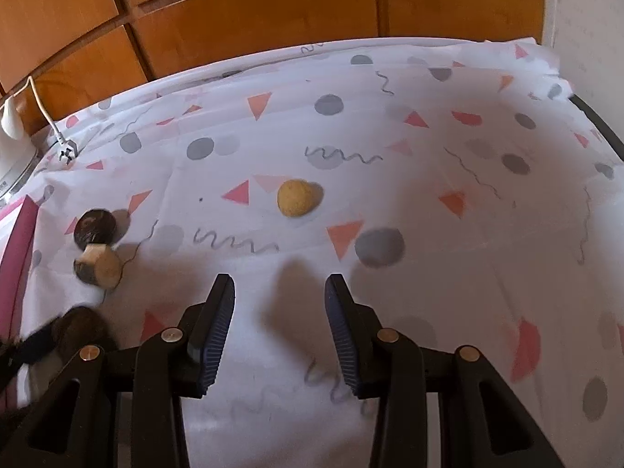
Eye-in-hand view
How far from the tan speckled ball seen at [296, 194] is the dark round fruit seen at [97, 225] in millimetres?
Answer:
About 167mm, straight-line.
how wide the tan speckled ball seen at [296, 194] is in millimetres?
Answer:
Looks like 28mm.
So how far away from us is the tan speckled ball seen at [296, 194] in this picture in millimetres?
Answer:
Depth: 192mm.
